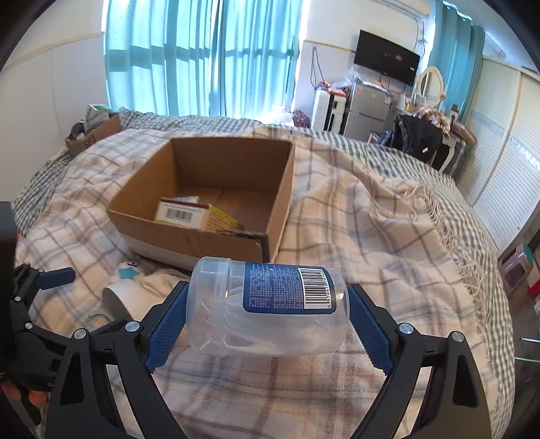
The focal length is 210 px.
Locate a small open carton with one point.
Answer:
(95, 132)

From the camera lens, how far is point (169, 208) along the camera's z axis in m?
0.213

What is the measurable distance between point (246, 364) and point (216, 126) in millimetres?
624

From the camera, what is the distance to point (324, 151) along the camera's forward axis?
0.441 metres

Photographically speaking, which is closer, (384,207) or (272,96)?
(384,207)

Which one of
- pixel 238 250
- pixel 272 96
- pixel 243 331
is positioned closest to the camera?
pixel 243 331

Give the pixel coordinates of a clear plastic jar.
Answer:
(267, 304)

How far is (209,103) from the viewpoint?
202.6 centimetres

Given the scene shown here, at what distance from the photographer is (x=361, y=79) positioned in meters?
1.524

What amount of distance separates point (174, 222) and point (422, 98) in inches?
103.24

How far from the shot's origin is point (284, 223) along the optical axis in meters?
0.292

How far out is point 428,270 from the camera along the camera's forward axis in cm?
20.5

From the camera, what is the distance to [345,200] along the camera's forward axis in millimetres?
363

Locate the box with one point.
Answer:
(209, 203)

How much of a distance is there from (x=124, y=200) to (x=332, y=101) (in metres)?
1.914

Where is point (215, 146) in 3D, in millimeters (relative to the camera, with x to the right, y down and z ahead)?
(-91, -134, 319)

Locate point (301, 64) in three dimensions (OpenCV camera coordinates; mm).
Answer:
(337, -1723, 1699)

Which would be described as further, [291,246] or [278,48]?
[278,48]

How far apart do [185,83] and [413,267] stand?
1977 mm

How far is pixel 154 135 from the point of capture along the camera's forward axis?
0.520 metres
